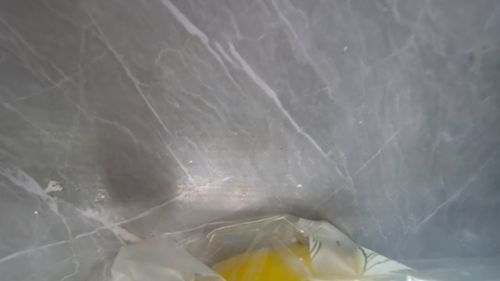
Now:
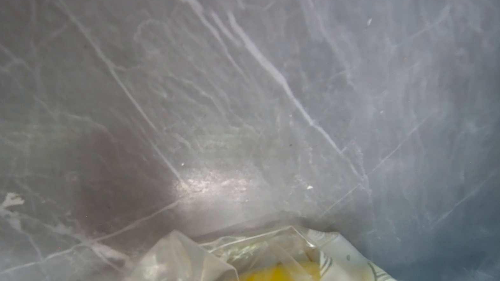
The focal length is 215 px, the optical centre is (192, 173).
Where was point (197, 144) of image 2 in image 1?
[202, 145]
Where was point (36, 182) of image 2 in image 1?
[73, 173]
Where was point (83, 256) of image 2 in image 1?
[104, 237]
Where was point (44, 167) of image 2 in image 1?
[80, 160]
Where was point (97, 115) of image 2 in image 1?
[124, 120]
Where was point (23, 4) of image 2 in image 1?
[75, 38]
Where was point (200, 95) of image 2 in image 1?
[205, 106]
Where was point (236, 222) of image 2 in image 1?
[235, 214]
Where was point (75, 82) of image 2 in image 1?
[108, 95]
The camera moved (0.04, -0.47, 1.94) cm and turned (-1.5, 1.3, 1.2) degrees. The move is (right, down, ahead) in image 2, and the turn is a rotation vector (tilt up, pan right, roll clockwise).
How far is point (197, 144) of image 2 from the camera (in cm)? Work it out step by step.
Match in image 1: (202, 145)
Lens distortion: small
Corrected for the turn = (202, 145) rotated by (1.5, -1.3, -1.2) degrees = (196, 139)
Disparity in y = 139 - 144 = -5 px, too small to triangulate
Depth by eye ≈ 9.2 cm
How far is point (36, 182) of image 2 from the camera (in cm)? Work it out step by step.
Match in image 1: (73, 173)
Lens distortion: small
Corrected for the turn = (73, 173) rotated by (1.5, -1.3, -1.2) degrees = (66, 170)
Disparity in x = 66 - 36 = 30 px
Pixels from centre = 66 - 192 = -126 px
Depth = (focal length · move right - pixels from centre · move ahead) / disparity = (215 · 0.04 - (-126) · 1.94) / 30 = (8.6 - (-244.44)) / 30 = 253.04 / 30 = 8.4 cm
